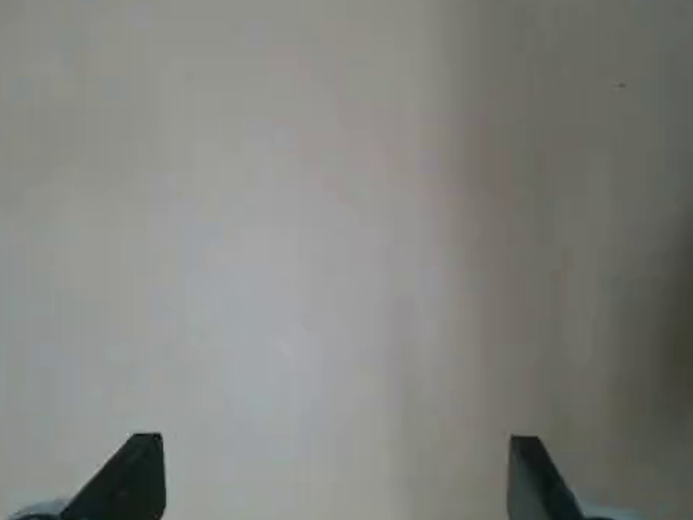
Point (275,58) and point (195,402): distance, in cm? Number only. 36.1
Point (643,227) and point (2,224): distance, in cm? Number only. 64.6
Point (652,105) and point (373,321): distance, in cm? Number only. 34.4
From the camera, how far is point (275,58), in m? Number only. 0.564
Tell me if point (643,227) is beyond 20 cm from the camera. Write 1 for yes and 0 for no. 1
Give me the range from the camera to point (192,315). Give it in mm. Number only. 610
